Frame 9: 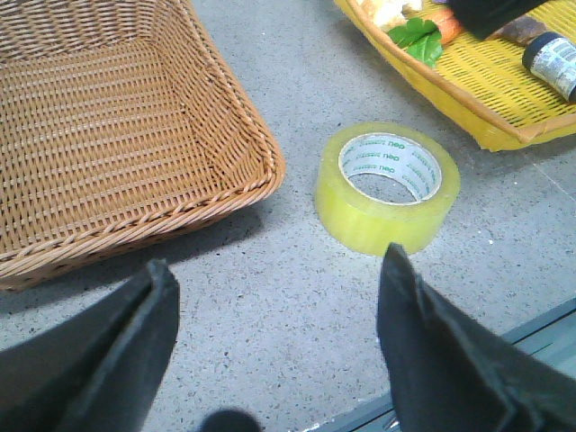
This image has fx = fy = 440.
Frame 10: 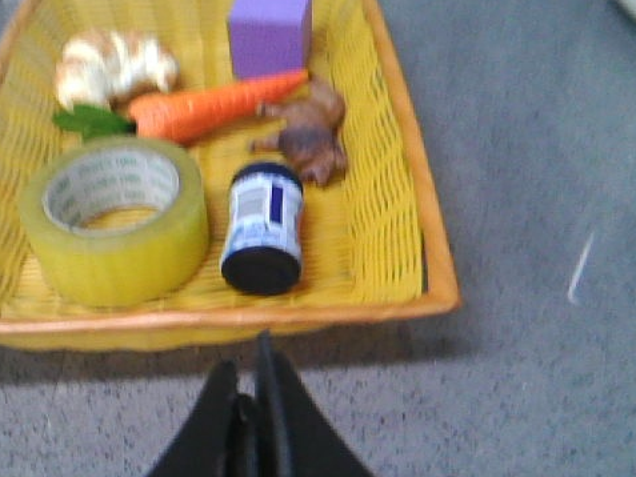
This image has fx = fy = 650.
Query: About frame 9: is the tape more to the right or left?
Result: right
